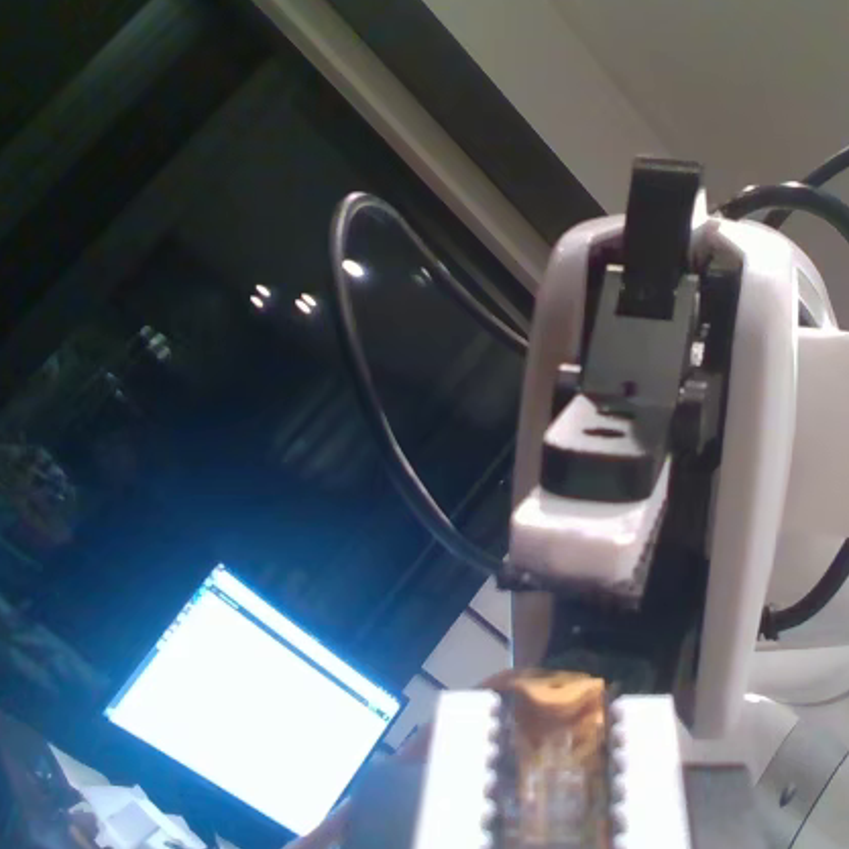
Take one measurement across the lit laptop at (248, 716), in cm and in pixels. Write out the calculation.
Physical span ≈ 27.5 cm
Opposite edges: (204, 776), (311, 635)
Span in the image = √((311 - 204)² + (776 - 635)²) = 177 px
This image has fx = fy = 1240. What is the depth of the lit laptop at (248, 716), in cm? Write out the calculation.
Depth = focal length · physical span / span in the image = 1240 · 27.5 / 177 = 192.7 cm
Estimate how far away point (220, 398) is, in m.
2.421
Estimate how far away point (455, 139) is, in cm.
255.0
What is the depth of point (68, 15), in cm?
224.1
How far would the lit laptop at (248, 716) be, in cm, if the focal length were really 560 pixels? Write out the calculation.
Depth = focal length · physical span / span in the image = 560 · 27.5 / 177 = 87.0 cm
